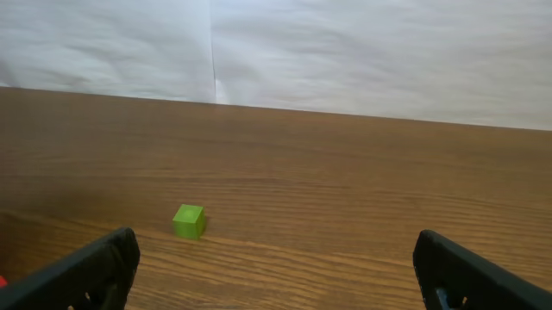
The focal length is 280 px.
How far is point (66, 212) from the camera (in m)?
0.350
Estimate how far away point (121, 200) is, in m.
0.373
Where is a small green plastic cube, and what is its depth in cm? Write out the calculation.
Position in the image: (188, 220)
Edge pixels: (172, 219), (204, 223)
Apparent size = √((204 - 172)² + (223 - 219)²) = 32 px
Real size ≈ 3.5 cm
Distance = focal length × real size / apparent size = 280 × 3.5 / 32 = 30.6 cm
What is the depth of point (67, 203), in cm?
36.4
